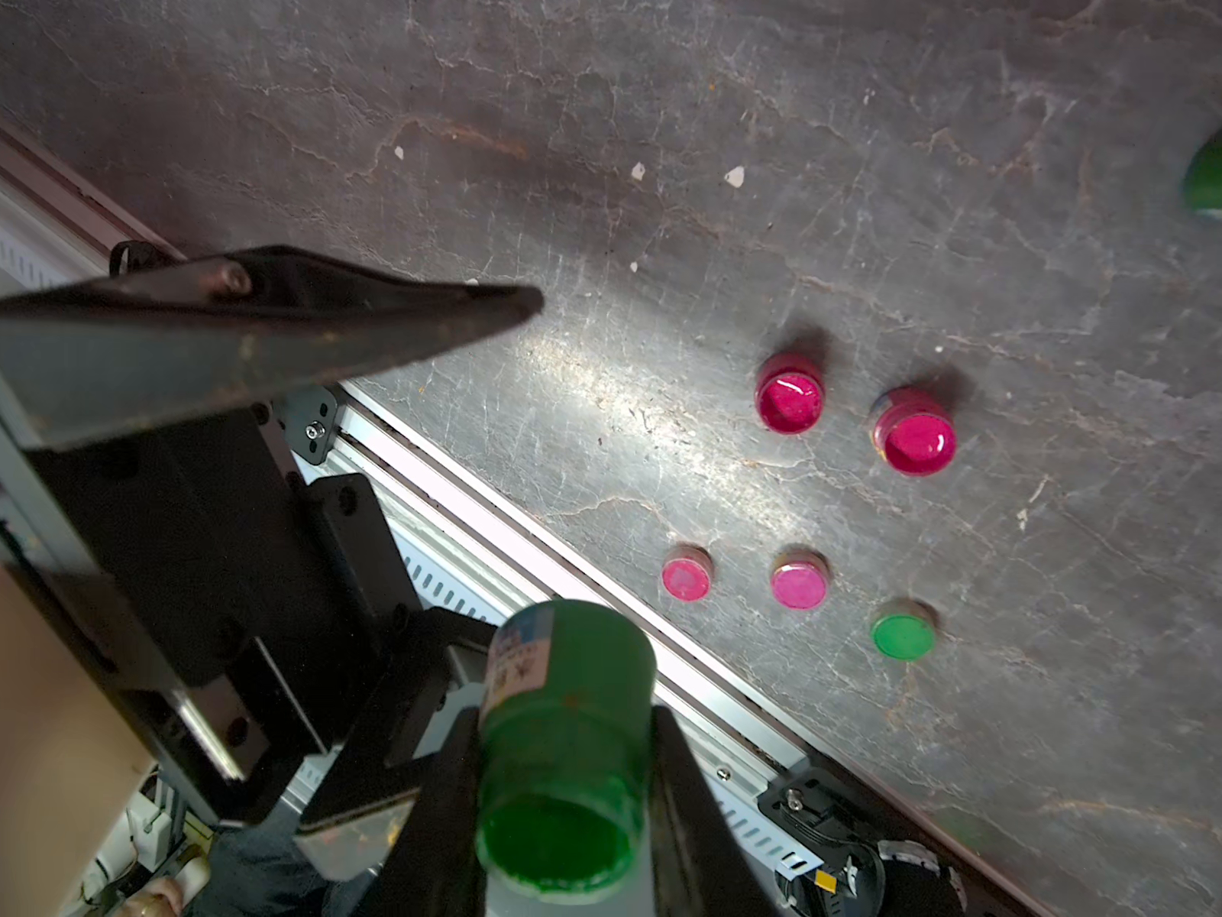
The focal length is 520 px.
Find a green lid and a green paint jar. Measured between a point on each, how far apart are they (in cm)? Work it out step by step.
Green lid: pixel (906, 622), depth ≈ 29.6 cm
Green paint jar: pixel (570, 660), depth ≈ 8.4 cm
Difference across the image ≈ 20.4 cm
Depth difference = 29.6 − 8.4 = 21.2 cm
Straight-line distance = √(difference across the image² + depth difference²) = √(20.4² + 21.2²) = 29.4 cm
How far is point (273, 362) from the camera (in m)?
0.081
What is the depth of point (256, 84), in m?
0.316
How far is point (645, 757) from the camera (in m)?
0.082
